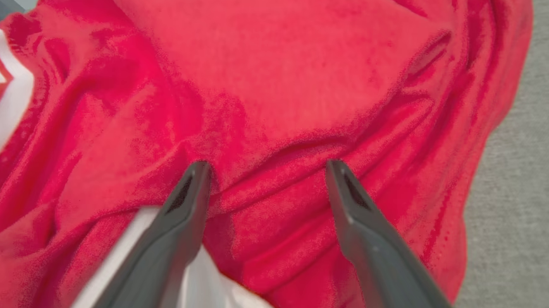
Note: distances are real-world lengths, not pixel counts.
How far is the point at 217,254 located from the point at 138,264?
31 mm

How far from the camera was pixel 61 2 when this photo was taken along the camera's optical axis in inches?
5.48

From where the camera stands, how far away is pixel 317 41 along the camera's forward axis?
99mm

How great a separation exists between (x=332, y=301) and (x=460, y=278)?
45 mm

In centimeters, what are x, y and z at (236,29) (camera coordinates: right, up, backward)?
(-1.3, 4.3, -10.3)

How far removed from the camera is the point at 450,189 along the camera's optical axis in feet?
0.349

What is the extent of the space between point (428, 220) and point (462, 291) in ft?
0.087

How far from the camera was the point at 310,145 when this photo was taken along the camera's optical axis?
9.1cm

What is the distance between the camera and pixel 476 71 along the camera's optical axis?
105 millimetres

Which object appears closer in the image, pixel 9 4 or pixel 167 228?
pixel 167 228

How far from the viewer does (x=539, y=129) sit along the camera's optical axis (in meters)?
0.110

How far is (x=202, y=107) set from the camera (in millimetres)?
96

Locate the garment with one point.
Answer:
(276, 51)

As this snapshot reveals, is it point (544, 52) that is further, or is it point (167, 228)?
point (544, 52)

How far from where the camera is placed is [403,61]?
0.295 feet

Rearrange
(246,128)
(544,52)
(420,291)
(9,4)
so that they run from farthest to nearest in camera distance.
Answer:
(9,4) → (544,52) → (246,128) → (420,291)

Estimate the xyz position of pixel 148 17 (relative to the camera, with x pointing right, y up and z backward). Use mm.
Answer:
(-46, 49, -107)

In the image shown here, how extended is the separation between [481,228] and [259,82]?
9.1 cm
